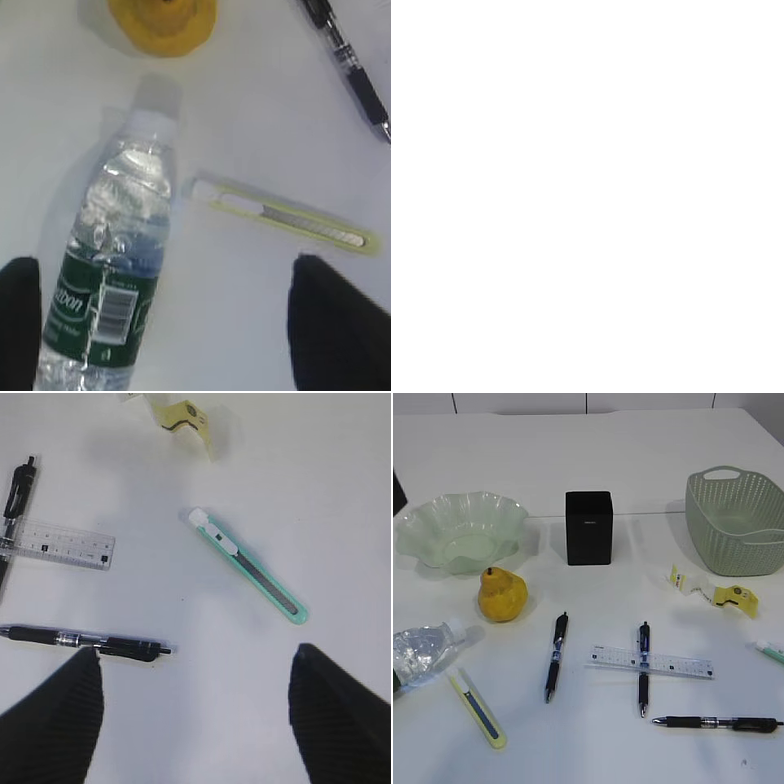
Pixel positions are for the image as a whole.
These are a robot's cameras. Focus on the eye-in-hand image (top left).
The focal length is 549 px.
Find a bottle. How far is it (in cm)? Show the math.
Pixel: (109, 280)
Edges: (71, 233), (163, 257)
Size in pixels = sqrt((163 - 71)^2 + (257 - 233)^2) = 95 px
Physical size: about 5.8 cm
Depth = focal length * physical size / size in pixels = 549 * 5.8 / 95 = 33.5 cm
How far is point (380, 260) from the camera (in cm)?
37.1
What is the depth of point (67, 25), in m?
0.379
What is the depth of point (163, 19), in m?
0.307
